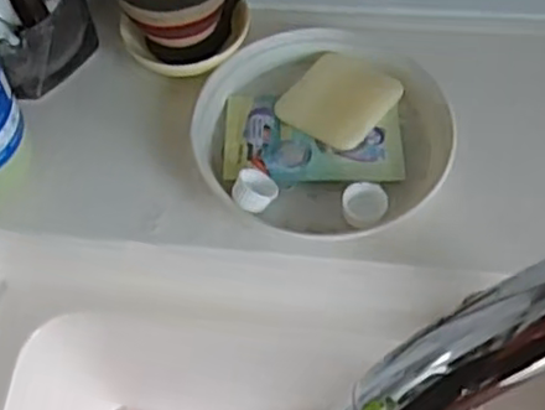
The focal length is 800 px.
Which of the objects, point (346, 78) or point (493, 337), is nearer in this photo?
point (493, 337)

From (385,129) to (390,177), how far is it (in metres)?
0.037

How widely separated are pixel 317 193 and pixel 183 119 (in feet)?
0.308

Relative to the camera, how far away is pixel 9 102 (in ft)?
1.453

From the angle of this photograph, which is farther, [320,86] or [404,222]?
[320,86]

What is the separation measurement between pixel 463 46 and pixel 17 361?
0.348 metres

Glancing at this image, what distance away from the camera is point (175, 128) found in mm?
488

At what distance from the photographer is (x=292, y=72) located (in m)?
0.515

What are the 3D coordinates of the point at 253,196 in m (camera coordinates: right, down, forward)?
(-0.011, -0.005, 0.462)

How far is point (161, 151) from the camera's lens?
48.8cm

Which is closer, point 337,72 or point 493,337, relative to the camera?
point 493,337

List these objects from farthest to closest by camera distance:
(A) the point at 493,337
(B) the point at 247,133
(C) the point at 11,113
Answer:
1. (B) the point at 247,133
2. (C) the point at 11,113
3. (A) the point at 493,337

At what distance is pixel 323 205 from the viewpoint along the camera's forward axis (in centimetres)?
47.6

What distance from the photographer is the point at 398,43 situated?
1.731 feet

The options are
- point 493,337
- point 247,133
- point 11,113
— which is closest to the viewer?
point 493,337

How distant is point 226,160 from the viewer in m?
0.484

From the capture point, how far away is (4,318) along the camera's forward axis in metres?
0.500

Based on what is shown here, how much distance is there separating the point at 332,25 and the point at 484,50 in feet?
0.330

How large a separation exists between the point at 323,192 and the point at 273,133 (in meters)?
0.051

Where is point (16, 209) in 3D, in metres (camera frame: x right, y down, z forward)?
(-0.165, 0.003, 0.510)

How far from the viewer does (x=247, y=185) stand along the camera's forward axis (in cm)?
46.1

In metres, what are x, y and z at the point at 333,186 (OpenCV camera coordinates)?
(0.036, -0.011, 0.479)

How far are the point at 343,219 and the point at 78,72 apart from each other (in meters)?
0.200
